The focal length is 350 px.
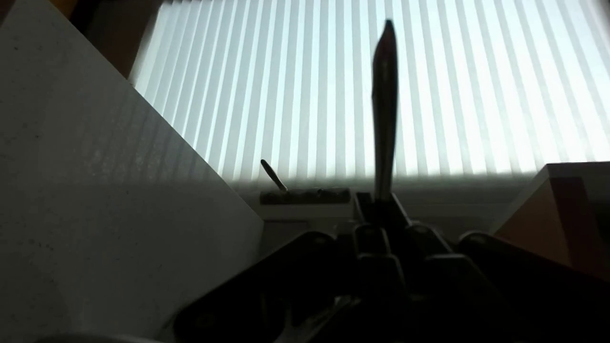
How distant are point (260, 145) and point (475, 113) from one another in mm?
622

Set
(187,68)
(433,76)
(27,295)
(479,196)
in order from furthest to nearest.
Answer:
(187,68), (433,76), (479,196), (27,295)

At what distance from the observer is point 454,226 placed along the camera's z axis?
0.778 metres

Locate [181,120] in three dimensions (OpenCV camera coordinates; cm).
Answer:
(-42.7, -17.7, 118.1)

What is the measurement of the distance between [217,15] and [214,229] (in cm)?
109.4

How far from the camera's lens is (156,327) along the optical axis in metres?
0.424

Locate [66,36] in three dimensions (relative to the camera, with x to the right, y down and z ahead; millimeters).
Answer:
(-214, -121, 310)

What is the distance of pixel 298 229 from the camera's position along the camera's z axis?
0.831 metres

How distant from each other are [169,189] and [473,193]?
0.729 metres

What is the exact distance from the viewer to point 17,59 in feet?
0.878

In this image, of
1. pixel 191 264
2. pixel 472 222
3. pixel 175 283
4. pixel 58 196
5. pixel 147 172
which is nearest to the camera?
pixel 58 196

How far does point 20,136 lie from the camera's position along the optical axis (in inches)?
10.50

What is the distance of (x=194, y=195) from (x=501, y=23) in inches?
42.38

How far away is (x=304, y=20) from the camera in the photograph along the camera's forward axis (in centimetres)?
125.9

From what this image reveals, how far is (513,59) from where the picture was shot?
1021mm

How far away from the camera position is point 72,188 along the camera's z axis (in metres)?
0.310

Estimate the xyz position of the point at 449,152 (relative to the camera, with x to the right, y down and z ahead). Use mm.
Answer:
(378, -55, 933)

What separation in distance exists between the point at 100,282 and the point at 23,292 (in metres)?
0.079

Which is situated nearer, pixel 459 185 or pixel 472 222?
pixel 472 222

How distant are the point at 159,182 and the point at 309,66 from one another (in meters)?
0.831

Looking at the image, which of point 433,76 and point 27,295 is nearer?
point 27,295

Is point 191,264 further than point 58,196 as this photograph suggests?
Yes

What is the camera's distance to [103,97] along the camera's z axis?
35.0 centimetres
